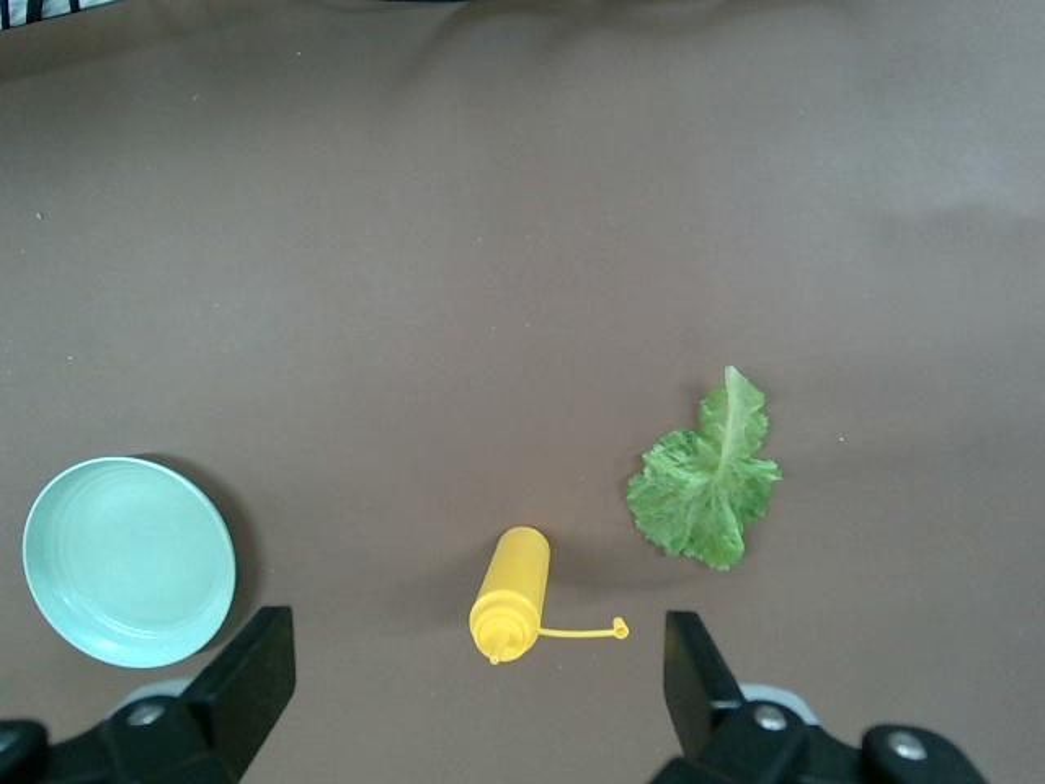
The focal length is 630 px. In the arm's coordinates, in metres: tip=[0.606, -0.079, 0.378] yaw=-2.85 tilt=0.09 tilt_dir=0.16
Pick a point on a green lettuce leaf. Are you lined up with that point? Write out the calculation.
Green lettuce leaf: at (706, 484)
Going straight down, the gripper lands at: (549, 417)
Error right in the picture: about 0.129 m
Error up in the picture: about -0.053 m
Picture right, in the arm's axes = (cos(yaw), sin(yaw)) = (cos(-2.85), sin(-2.85)) = (-0.958, -0.287)
Picture up, in the arm's axes = (-sin(yaw), cos(yaw)) = (0.287, -0.958)
Move = error right * picture right + error up * picture up = 0.129 * (-0.958, -0.287) + (-0.053) * (0.287, -0.958) = (-0.139, 0.014) m
New position = tip + move = (0.606, -0.079) + (-0.139, 0.014) = (0.467, -0.065) m
Length of the move = sqrt((-0.139)^2 + 0.014^2) = 0.140 m
Lined up (within 0.02 m)? 0.140 >= 0.02, so no
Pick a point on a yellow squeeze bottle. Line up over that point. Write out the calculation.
Yellow squeeze bottle: at (513, 592)
Going straight down, the gripper lands at: (549, 417)
Error right in the picture: about -0.020 m
Error up in the picture: about -0.098 m
Picture right, in the arm's axes = (cos(yaw), sin(yaw)) = (cos(-2.85), sin(-2.85)) = (-0.958, -0.287)
Picture up, in the arm's axes = (-sin(yaw), cos(yaw)) = (0.287, -0.958)
Move = error right * picture right + error up * picture up = -0.020 * (-0.958, -0.287) + (-0.098) * (0.287, -0.958) = (-0.009, 0.100) m
New position = tip + move = (0.606, -0.079) + (-0.009, 0.100) = (0.597, 0.021) m
Length of the move = sqrt((-0.009)^2 + 0.100^2) = 0.100 m
Lined up before the move (within 0.02 m)? 0.100 >= 0.02, so no
